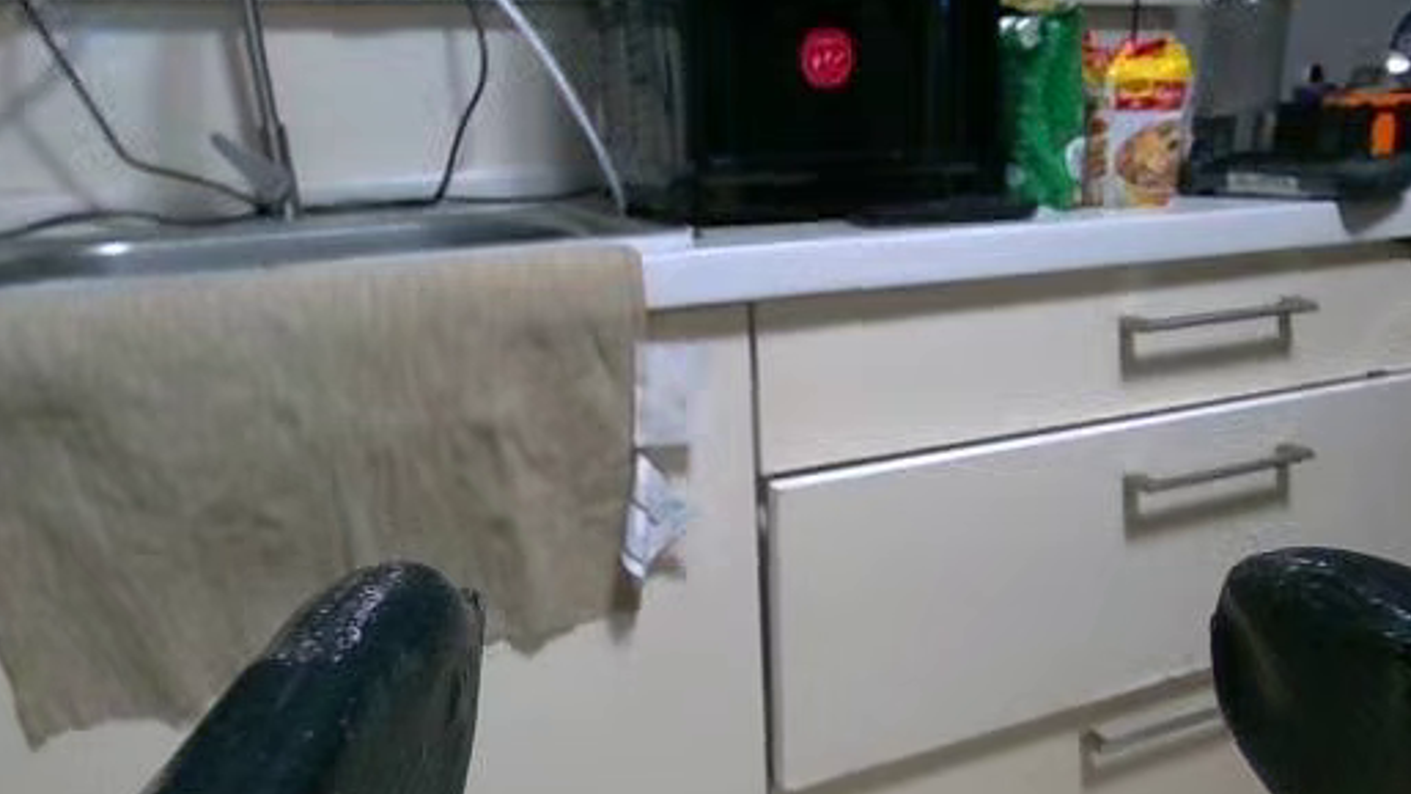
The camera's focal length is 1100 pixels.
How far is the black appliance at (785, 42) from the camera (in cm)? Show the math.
True size ≈ 34.6 cm
Opposite edges: (605, 42), (997, 42)
Size in the image = 997 - 605 = 392 px
Depth = focal length * true size / size in the image = 1100 * 34.6 / 392 = 97.1 cm
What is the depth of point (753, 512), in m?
0.807
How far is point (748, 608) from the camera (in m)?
0.832
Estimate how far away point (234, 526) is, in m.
0.654
